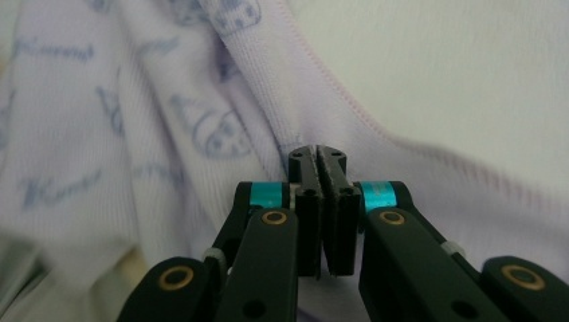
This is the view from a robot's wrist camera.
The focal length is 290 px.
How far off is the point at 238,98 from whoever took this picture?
119 mm
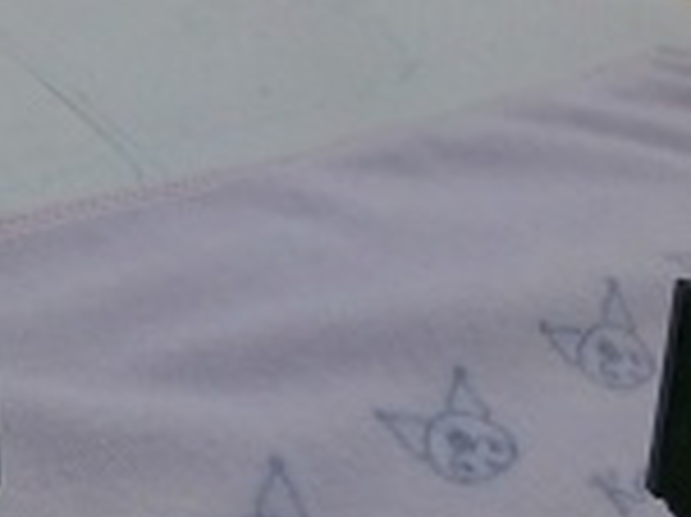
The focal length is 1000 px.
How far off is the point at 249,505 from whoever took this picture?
173 mm
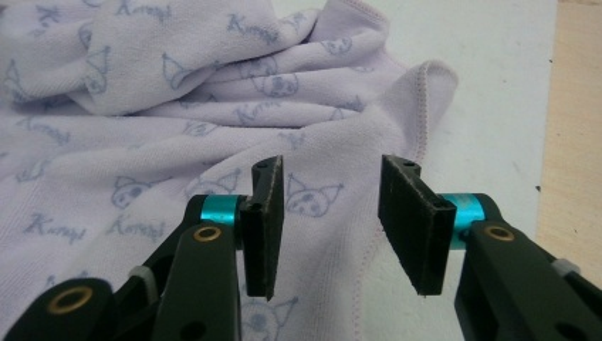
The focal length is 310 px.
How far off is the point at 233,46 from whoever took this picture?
181 mm
